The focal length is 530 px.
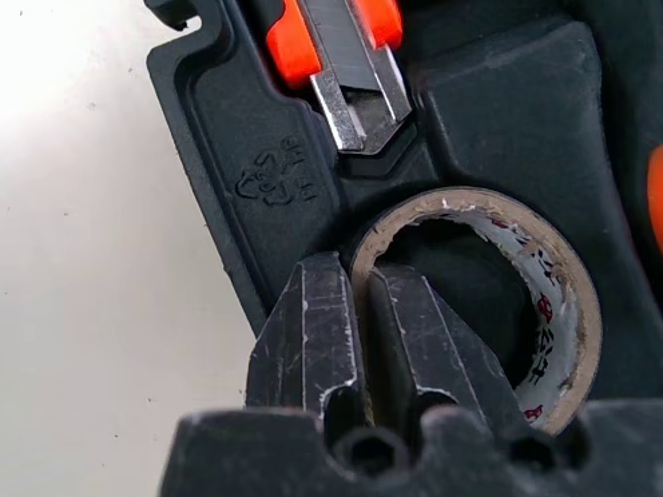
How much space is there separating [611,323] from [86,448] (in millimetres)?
116

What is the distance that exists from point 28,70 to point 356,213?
90mm

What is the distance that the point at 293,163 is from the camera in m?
0.100

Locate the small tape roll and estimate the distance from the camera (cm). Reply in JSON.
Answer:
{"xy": [552, 290], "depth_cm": 10.1}

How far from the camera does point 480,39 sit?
0.363 ft

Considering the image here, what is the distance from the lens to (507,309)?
10.4cm

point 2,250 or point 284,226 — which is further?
point 2,250

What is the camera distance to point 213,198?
0.096 meters

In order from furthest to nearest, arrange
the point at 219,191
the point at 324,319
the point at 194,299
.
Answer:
1. the point at 194,299
2. the point at 219,191
3. the point at 324,319

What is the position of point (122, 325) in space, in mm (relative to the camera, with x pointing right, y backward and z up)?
(-49, -121, -18)

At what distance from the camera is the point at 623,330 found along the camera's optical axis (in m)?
0.101

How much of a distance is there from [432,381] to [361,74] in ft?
0.208

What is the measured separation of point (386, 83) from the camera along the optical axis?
104mm

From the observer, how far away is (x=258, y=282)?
0.099 meters

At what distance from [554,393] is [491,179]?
0.041 metres

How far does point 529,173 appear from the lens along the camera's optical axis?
0.101m

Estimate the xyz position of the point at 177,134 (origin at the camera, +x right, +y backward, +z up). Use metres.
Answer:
(-0.028, -0.097, 0.021)

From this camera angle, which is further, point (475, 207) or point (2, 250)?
point (2, 250)
